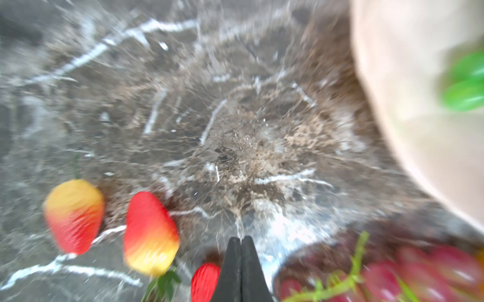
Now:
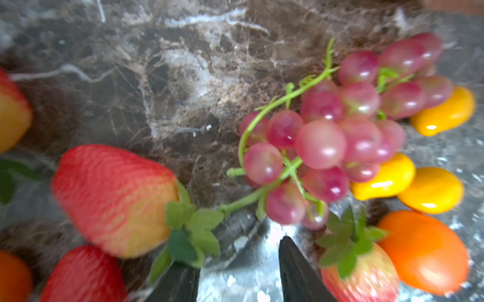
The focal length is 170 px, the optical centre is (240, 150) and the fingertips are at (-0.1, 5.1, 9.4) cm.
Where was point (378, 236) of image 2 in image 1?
out of view
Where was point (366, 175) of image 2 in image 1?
out of view
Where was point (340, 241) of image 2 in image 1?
out of view
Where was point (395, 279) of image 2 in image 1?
out of view
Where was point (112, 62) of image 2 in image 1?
[221, 206]
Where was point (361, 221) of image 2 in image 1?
out of view
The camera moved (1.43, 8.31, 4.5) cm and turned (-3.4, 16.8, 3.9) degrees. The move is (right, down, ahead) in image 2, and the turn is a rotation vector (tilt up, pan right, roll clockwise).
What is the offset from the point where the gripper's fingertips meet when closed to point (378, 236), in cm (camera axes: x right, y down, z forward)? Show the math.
Match in image 1: out of view, so can't triangulate
Depth ~ 9.0 cm
Right of the camera ~ 7.3 cm
Down from the camera ~ 4.3 cm
From the fingertips = (right, down, depth) - fingertips = (7.3, 4.3, 9.0) - (-0.1, 5.1, 9.4) = (7.4, -0.8, -0.4) cm
Between the fingers? no
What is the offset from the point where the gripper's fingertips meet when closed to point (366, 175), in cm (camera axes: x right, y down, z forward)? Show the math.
Match in image 1: out of view, so can't triangulate
Depth ~ 9.1 cm
Right of the camera = (x - centre x) * depth / focal length = (366 - 240) * 9.1 / 170 = 6.7 cm
Down from the camera = (y - centre y) * depth / focal length = (175 - 150) * 9.1 / 170 = 1.3 cm
From the fingertips = (right, down, depth) - fingertips = (6.7, 1.3, 9.1) - (-0.1, 5.1, 9.4) = (6.8, -3.8, -0.3) cm
Between the fingers? no
